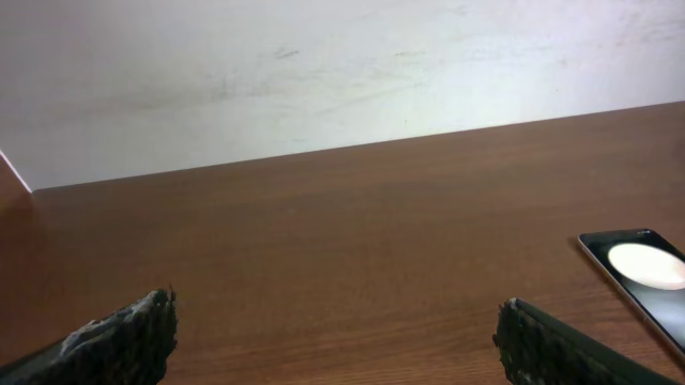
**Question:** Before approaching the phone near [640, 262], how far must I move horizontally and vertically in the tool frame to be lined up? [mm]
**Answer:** 268mm to the right; 120mm down

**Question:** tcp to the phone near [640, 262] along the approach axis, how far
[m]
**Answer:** 0.180m

